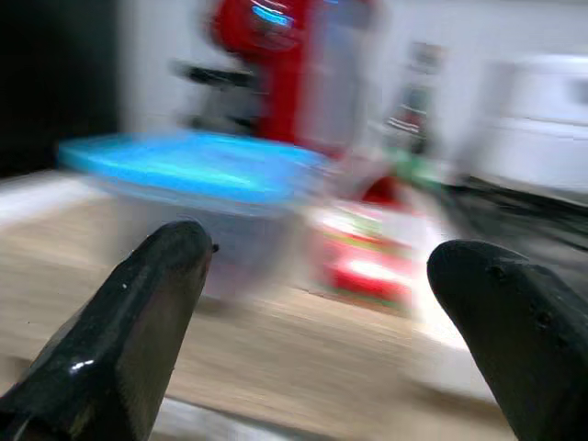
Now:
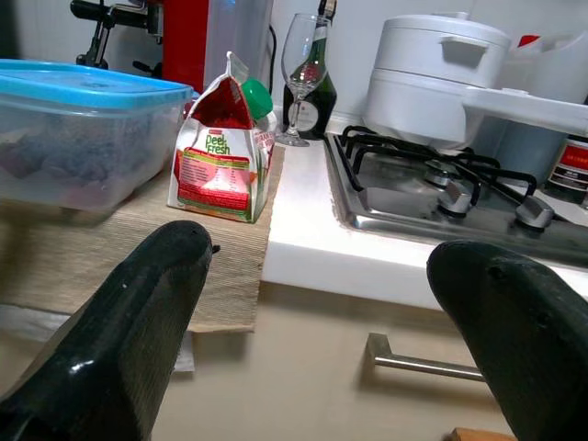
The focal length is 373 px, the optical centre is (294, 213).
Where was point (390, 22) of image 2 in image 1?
[515, 67]
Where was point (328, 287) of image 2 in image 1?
hidden
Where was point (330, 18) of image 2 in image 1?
[439, 67]
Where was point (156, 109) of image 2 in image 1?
[307, 182]
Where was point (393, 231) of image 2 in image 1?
hidden
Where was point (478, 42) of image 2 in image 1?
out of view
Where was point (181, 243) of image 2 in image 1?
on the gripper
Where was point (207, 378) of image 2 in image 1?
out of view
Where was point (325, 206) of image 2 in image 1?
hidden
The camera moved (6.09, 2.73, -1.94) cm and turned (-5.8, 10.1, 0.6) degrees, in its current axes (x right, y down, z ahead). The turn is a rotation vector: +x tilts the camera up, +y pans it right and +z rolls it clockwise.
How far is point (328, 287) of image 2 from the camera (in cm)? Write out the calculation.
Match in image 1: hidden, so can't triangulate
Depth: about 27.2 cm
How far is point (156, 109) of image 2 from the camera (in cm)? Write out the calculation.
Match in image 1: (307, 182)
Lens distortion: small
Without the rotation = (307, 182) rotated by (5.8, -10.1, -0.6) degrees = (240, 143)
Shift in x = 240 - 156 = 84 px
Pixels from centre = 240 - 294 = -54 px
Depth = (focal length * move right - pixels from centre * move ahead) / shift = (373 * 6.09 - (-54) * (-1.94)) / 84 = (2271.57 - 104.76) / 84 = 2166.81 / 84 = 25.8 cm
